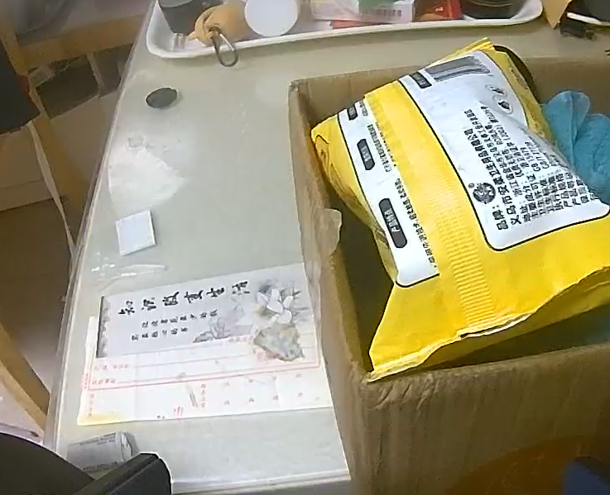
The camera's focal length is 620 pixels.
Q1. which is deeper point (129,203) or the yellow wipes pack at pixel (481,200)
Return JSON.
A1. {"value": "point (129,203)"}

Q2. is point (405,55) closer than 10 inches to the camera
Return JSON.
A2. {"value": false}

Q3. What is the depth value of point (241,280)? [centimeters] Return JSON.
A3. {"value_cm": 41.2}

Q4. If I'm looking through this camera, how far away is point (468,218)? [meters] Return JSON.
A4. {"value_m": 0.153}

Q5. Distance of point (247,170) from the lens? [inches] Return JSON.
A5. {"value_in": 19.2}

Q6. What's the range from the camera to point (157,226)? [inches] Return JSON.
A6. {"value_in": 18.0}

